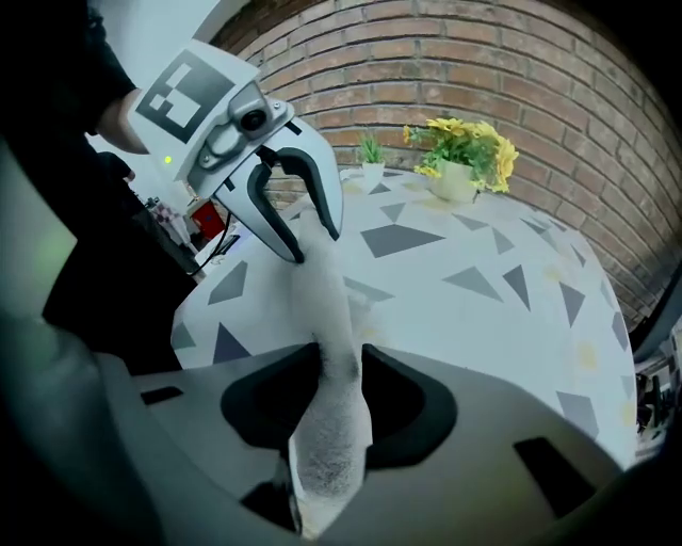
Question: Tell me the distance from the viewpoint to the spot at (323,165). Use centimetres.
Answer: 12.0 cm

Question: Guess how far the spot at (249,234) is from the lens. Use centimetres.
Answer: 80.1 cm

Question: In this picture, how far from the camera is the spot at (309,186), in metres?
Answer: 0.141 m

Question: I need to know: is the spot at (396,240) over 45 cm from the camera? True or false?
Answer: false

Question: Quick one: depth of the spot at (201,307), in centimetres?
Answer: 17.8 cm

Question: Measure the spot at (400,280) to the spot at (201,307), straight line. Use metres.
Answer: 0.263 m

